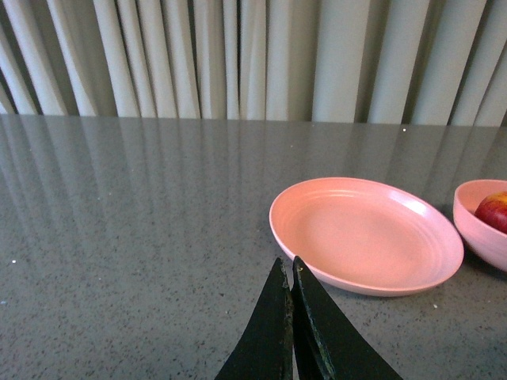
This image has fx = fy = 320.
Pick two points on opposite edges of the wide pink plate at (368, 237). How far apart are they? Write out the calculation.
Real size ≈ 18.8 cm
Edge pixels: (269, 213), (461, 261)
Size in the image = √((461 - 269)² + (261 - 213)²) = 198 px
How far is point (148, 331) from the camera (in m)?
0.248
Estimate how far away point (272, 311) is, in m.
0.073
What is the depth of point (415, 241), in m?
0.343
